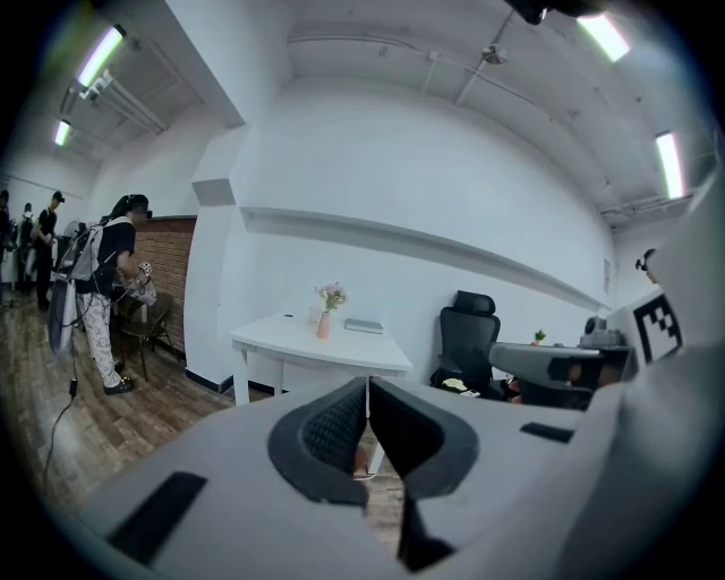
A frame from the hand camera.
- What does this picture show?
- It shows a gripper's wide-angle view of a white room with a table, chairs and several people.
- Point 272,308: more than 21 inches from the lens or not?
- yes
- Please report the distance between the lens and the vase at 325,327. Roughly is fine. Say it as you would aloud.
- thirty-three inches
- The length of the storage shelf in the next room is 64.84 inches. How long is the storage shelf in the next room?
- The storage shelf in the next room is 64.84 inches long.
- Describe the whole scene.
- A gripper with dark jaws points into a white-walled room with a wood-look floor and bright ceiling lights. A white table holds a pink vase of flowers, and a black office chair stands to its right. On the left, a person wearing a backpack stands near a folding chair, with more people further back.
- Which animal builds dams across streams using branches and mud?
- The beaver
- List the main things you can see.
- Gripper jaws, white table, vase of flowers, office chair, folding chair, people, ceiling lights, small plant
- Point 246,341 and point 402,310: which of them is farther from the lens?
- point 402,310
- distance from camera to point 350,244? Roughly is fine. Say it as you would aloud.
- forty-nine inches
